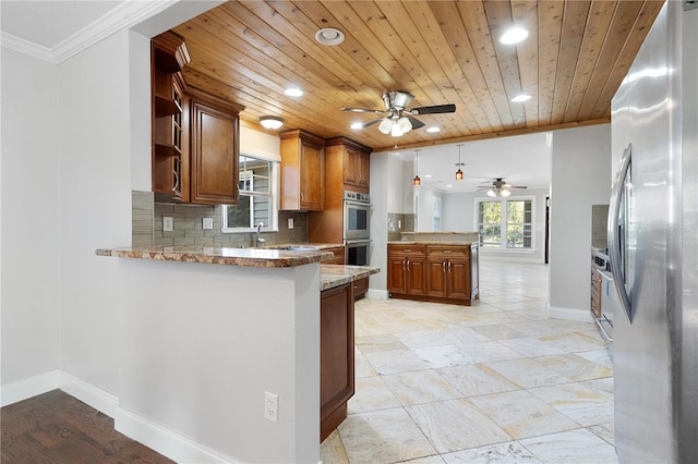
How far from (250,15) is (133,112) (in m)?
0.90

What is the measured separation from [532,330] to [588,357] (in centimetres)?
84

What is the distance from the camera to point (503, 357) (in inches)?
122

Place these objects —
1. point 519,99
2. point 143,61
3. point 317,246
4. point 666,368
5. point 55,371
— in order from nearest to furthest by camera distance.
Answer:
1. point 666,368
2. point 143,61
3. point 55,371
4. point 519,99
5. point 317,246

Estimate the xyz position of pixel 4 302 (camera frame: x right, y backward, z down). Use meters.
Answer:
(-2.26, -2.28, 0.46)

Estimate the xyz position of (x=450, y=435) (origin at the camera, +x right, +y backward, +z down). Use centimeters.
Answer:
(58, -196, 115)

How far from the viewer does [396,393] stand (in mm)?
2432

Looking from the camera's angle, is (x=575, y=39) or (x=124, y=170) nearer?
(x=124, y=170)

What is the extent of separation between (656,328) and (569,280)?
12.2 ft

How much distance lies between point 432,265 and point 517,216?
7.35 metres

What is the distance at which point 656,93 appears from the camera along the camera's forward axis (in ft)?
3.59

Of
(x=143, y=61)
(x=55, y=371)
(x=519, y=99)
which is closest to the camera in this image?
(x=143, y=61)

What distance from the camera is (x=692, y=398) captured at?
0.94 meters

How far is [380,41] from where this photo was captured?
7.82 feet

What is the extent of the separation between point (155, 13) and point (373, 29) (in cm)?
127

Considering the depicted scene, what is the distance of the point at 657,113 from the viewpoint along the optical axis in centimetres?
108

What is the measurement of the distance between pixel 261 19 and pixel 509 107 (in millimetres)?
2804

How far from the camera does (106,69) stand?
2119 millimetres

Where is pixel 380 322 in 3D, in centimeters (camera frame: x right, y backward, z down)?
(38, -420, 110)

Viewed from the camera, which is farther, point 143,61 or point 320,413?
point 143,61

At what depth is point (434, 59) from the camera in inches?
104

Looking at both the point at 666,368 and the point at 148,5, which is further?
the point at 148,5

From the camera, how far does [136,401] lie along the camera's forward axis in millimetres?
1949
